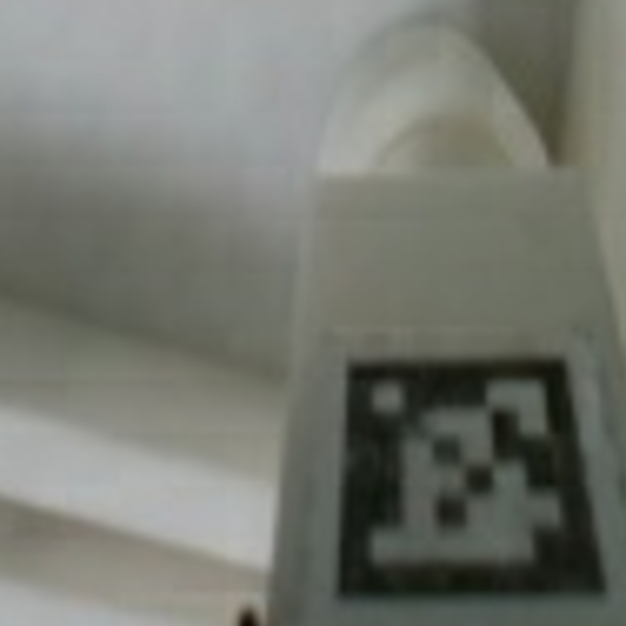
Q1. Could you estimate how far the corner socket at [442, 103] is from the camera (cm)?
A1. 12.7 centimetres

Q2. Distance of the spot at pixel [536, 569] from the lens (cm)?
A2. 7.0 centimetres

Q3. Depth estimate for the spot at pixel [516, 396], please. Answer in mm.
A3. 81 millimetres

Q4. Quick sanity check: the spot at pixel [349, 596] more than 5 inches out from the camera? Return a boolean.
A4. False

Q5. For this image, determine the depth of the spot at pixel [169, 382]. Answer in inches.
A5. 5.9 inches

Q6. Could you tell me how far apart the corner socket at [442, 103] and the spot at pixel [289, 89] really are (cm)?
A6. 3.2 centimetres

